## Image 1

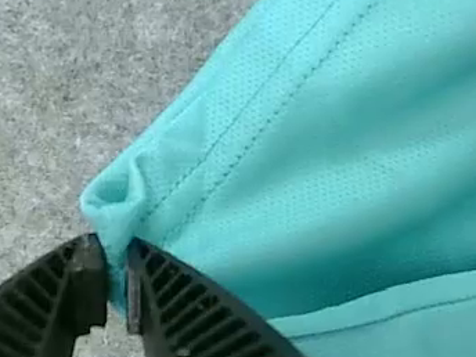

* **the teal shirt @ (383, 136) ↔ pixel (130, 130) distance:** 0.062 m
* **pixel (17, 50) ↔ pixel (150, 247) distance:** 0.065 m
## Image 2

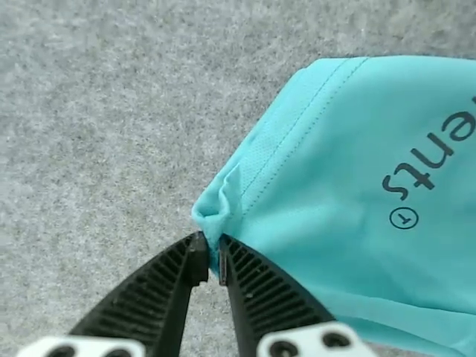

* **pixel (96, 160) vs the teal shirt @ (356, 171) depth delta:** 0.029 m
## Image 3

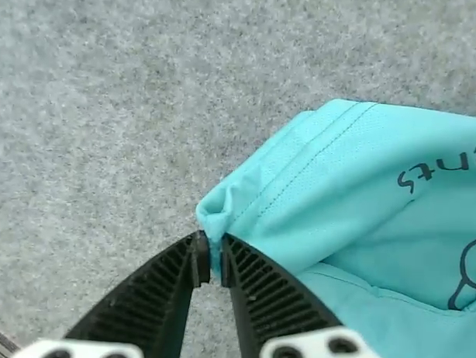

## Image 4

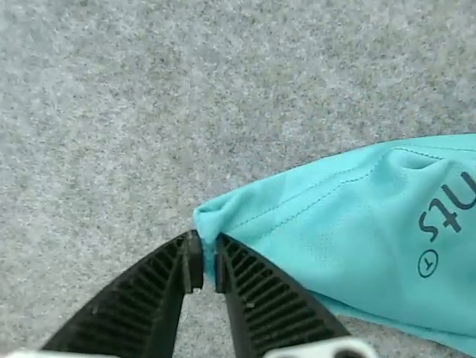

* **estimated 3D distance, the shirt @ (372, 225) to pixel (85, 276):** 0.139 m
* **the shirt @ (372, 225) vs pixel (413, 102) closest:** the shirt @ (372, 225)
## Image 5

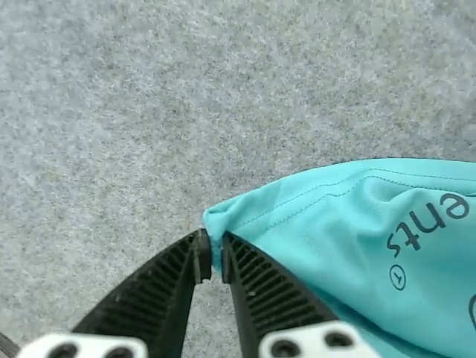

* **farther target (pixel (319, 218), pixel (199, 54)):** pixel (199, 54)
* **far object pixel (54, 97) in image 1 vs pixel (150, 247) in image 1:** pixel (54, 97) in image 1
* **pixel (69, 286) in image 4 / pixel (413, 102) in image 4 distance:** 0.186 m
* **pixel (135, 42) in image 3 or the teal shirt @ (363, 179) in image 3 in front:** the teal shirt @ (363, 179) in image 3
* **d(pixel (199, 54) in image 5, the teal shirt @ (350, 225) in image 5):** 0.117 m
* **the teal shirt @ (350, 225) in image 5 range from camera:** 0.149 m
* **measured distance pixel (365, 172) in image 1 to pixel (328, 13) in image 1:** 0.037 m
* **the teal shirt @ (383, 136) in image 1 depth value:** 0.146 m
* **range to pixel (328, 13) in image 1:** 0.138 m
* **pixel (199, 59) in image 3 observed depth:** 0.172 m
